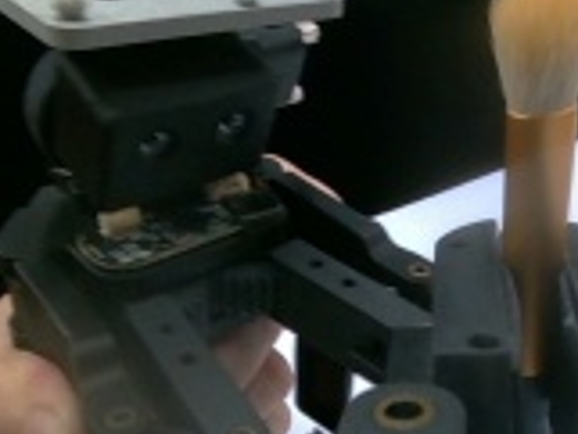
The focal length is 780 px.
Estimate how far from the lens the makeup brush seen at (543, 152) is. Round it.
around 8 cm
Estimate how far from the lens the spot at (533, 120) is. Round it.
around 8 cm
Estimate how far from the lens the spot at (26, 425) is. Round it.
around 18 cm
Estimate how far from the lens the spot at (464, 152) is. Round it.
around 124 cm
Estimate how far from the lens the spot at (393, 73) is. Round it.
around 118 cm
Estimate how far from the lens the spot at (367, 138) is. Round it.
around 120 cm
